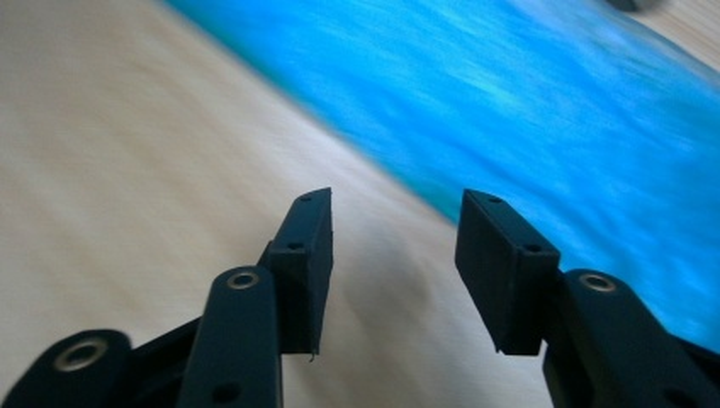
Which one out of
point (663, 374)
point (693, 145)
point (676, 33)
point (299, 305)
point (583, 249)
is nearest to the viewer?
point (663, 374)

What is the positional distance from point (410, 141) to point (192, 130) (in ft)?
0.273

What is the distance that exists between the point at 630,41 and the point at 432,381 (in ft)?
0.598

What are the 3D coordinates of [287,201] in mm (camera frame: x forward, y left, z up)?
(132, 26, 1)

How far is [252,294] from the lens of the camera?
0.212ft

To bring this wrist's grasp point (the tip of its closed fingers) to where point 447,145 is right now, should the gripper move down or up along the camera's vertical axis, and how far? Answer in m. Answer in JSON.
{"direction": "up", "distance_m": 0.029}

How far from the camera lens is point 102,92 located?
143 mm

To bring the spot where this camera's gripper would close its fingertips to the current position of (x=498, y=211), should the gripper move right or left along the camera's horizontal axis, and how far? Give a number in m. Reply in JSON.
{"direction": "right", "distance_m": 0.023}

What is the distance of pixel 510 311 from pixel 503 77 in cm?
12.1

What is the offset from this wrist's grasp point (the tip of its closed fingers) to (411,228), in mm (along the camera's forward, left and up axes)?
(19, -10, -2)

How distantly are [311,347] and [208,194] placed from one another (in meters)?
0.077

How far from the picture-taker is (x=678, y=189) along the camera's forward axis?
0.147 metres

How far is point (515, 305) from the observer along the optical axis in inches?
2.87

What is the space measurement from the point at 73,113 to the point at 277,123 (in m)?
0.076

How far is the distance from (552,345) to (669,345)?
1.9cm

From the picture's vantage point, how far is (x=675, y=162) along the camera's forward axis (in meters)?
0.152

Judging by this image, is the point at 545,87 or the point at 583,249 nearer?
the point at 583,249

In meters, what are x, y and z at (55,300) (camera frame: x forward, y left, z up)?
(0.114, 0.095, -0.030)

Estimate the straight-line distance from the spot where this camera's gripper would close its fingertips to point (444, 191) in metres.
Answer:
0.036

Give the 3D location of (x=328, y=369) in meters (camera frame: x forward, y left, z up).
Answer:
(0.113, 0.009, -0.051)

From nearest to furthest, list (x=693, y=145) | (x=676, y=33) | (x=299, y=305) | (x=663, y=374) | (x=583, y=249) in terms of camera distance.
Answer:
(x=663, y=374), (x=299, y=305), (x=583, y=249), (x=693, y=145), (x=676, y=33)

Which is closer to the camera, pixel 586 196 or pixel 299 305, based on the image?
pixel 299 305

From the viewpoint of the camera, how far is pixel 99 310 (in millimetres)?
114

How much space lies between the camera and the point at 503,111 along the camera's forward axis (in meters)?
0.154

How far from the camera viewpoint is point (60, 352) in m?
0.054

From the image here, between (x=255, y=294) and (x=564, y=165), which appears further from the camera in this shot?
(x=564, y=165)

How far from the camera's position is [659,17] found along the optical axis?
184mm
